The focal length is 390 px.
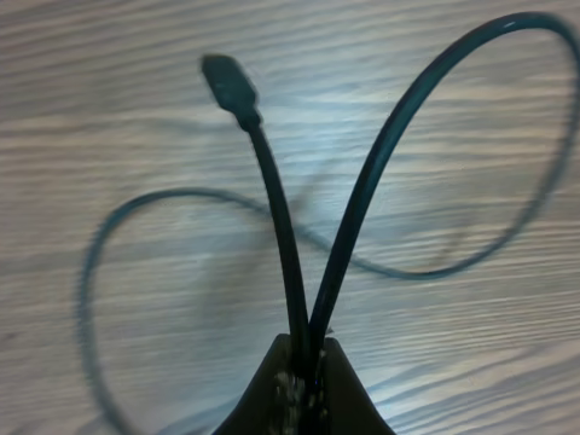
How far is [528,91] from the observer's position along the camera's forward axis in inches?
9.01

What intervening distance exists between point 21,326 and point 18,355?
1.6 cm

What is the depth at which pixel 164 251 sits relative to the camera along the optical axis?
0.224 meters

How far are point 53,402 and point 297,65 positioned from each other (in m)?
0.232

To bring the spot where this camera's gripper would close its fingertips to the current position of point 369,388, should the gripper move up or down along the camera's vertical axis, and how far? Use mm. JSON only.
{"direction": "down", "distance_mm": 66}

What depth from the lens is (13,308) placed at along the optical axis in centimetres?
22.1

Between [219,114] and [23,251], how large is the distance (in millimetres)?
131

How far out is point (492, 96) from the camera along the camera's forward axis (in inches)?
8.98

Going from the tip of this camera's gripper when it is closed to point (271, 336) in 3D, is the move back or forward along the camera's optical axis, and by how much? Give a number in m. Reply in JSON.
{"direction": "forward", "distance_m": 0.130}

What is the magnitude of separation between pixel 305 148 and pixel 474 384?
17.4cm

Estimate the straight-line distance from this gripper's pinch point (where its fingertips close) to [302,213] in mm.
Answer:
136

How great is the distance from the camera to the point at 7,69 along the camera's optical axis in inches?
8.70

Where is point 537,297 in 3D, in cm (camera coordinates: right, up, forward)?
(15.1, -4.9, 23.0)

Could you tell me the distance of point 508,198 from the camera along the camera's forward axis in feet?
0.750

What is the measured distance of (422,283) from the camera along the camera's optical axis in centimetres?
22.8

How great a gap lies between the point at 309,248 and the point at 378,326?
0.202 feet

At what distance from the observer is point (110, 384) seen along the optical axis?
0.731ft

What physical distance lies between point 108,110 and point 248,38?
88mm

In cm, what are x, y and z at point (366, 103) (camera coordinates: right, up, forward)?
(4.5, 6.6, 22.6)

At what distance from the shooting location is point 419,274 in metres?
0.228

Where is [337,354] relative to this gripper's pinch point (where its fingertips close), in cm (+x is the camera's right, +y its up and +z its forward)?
(0.5, 0.6, -1.5)

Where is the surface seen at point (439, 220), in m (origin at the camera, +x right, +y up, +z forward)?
(0.089, -0.002, 0.228)
